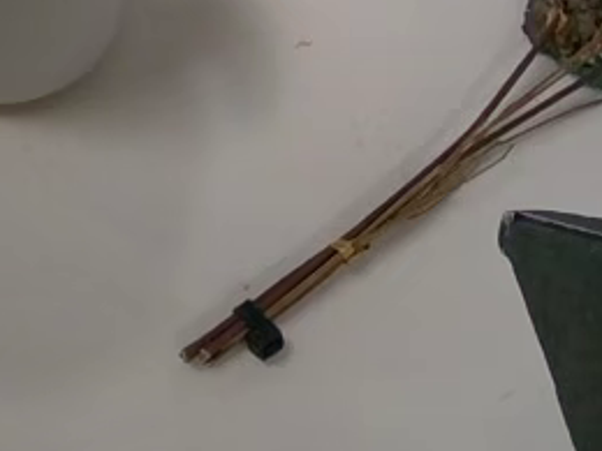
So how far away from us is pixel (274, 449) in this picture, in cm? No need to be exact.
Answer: 25 cm
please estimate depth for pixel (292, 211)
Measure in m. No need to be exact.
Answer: 0.28 m
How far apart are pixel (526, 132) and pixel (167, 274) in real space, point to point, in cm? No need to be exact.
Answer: 13 cm
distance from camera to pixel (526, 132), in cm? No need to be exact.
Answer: 31 cm
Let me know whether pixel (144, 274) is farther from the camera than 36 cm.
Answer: Nope
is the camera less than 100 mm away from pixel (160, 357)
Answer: Nope
